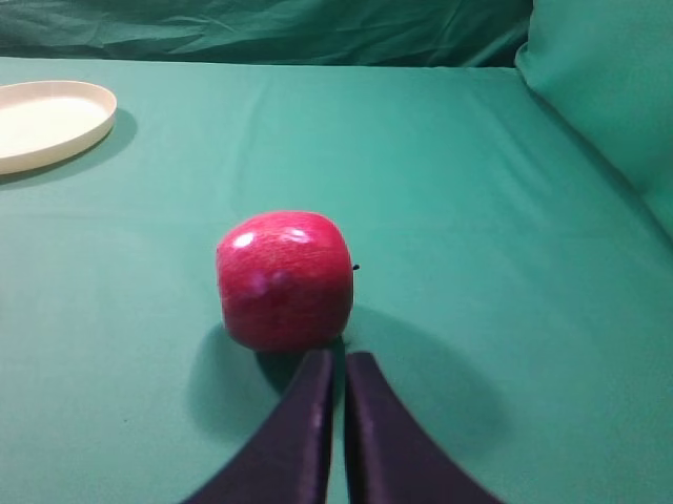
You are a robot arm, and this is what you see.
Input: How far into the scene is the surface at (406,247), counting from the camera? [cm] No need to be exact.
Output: Approximately 37 cm
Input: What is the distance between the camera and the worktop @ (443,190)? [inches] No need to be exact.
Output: Approximately 17 in
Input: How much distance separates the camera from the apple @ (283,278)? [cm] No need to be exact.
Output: Approximately 24 cm
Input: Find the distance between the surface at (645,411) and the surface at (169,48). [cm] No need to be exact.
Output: Approximately 68 cm
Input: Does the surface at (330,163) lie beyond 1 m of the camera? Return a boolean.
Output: False
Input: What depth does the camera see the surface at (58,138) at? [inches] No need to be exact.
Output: Approximately 20 in
